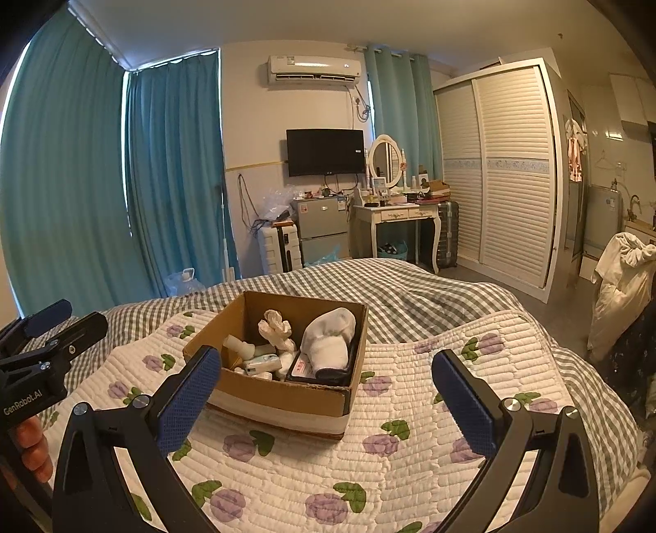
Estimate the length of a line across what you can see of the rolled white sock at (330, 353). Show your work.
True size ≈ 5.4 cm
Edges: (308, 357), (348, 350)
Size in pixels = √((348 - 308)² + (357 - 350)²) = 41 px
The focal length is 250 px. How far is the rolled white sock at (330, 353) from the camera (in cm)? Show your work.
Depth = focal length × true size / size in pixels = 250 × 5.4 / 41 = 32.9 cm
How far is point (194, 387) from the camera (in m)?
0.080
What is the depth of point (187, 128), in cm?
169.9
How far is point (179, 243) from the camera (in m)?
1.982
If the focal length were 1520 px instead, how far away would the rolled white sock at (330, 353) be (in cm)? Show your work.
Depth = focal length × true size / size in pixels = 1520 × 5.4 / 41 = 200.2 cm
